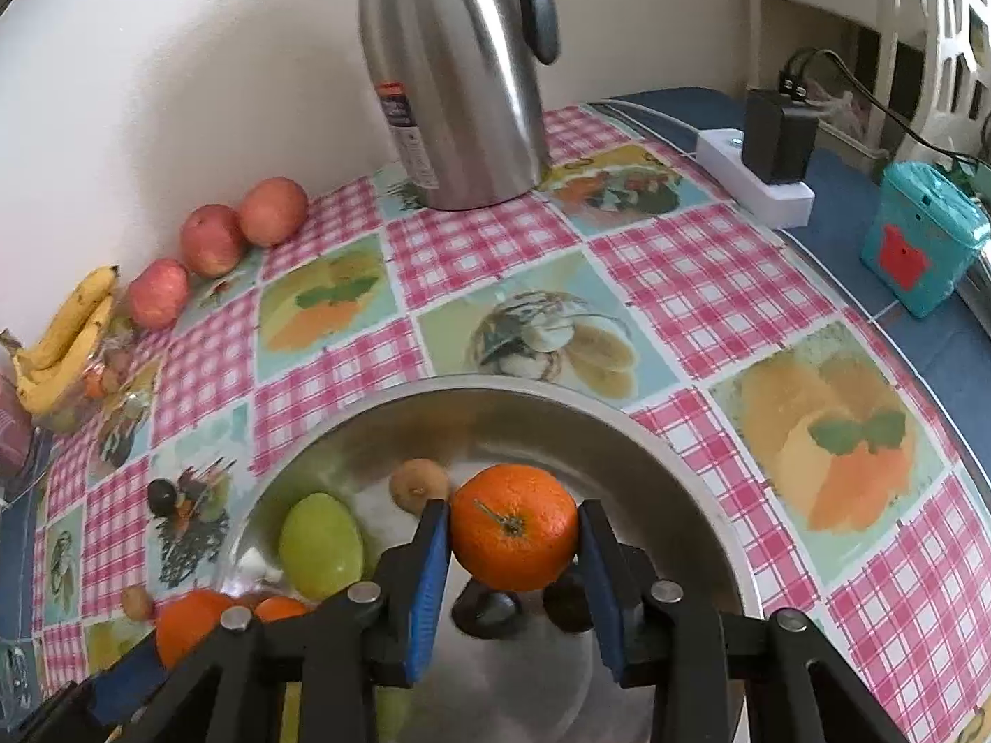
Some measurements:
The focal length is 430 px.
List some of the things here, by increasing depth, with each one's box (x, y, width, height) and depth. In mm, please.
1. green fruit: [278, 493, 85, 108], 160 mm
2. black power adapter: [742, 89, 76, 95], 196 mm
3. white power strip: [693, 128, 121, 101], 272 mm
4. red apple: [127, 258, 62, 72], 315 mm
5. red apple: [238, 177, 70, 70], 329 mm
6. red apple: [180, 204, 67, 74], 329 mm

